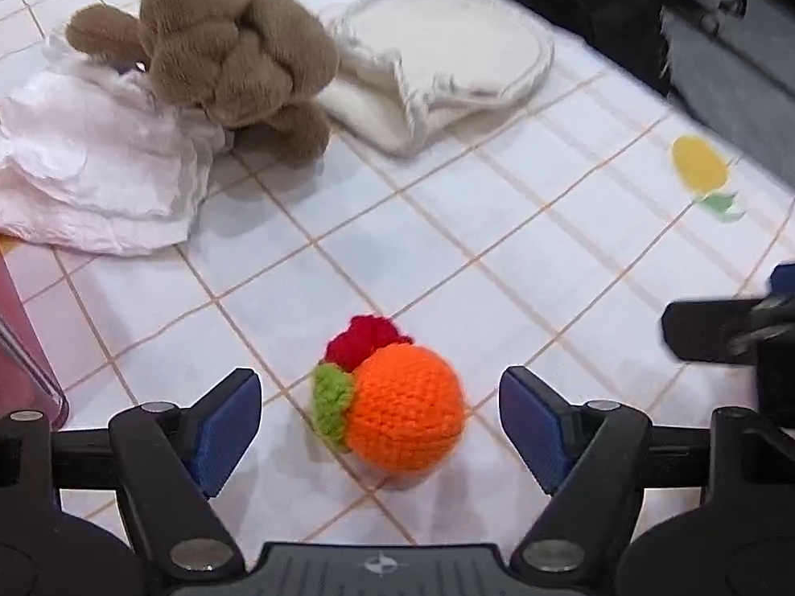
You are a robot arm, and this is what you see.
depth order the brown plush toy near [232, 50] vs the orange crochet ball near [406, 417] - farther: brown plush toy
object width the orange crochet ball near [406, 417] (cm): 3.5
